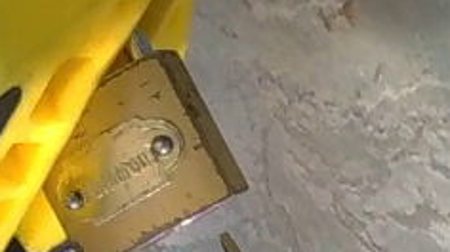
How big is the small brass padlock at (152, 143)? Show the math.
Real span ≈ 2.9 cm
Edge pixels: (49, 202), (209, 112)
Span in the image = sqrt((209 - 49)^2 + (202 - 112)^2) = 184 px
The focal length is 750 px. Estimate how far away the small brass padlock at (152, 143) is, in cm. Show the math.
Distance = focal length * real span / span in the image = 750 * 2.9 / 184 = 11.8 cm
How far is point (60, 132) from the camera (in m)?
0.112
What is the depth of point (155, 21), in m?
0.122
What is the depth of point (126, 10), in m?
0.110
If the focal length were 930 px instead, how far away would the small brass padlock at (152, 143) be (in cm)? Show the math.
Distance = focal length * real span / span in the image = 930 * 2.9 / 184 = 14.7 cm
